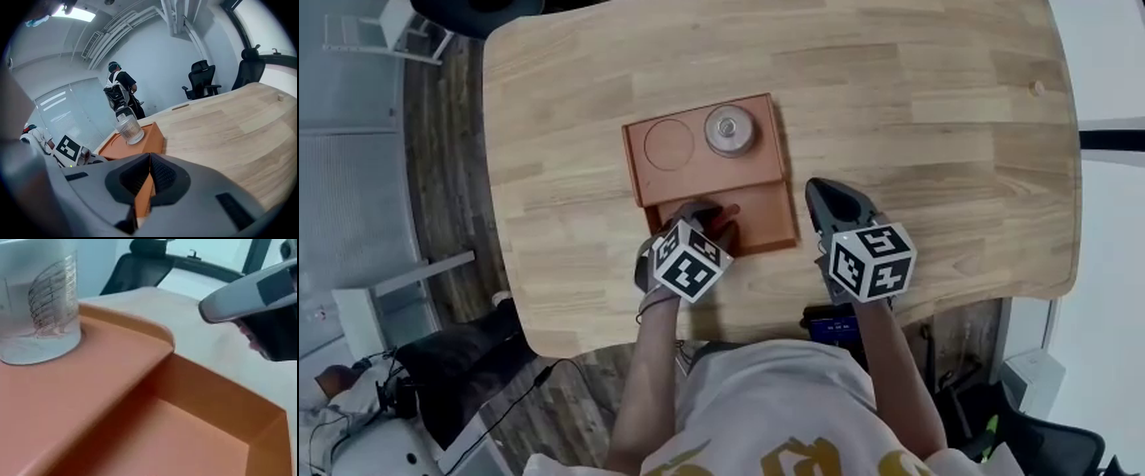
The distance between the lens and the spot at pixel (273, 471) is 4 inches.
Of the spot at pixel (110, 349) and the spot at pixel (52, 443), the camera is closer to the spot at pixel (52, 443).
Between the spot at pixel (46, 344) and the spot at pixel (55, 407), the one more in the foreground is the spot at pixel (55, 407).
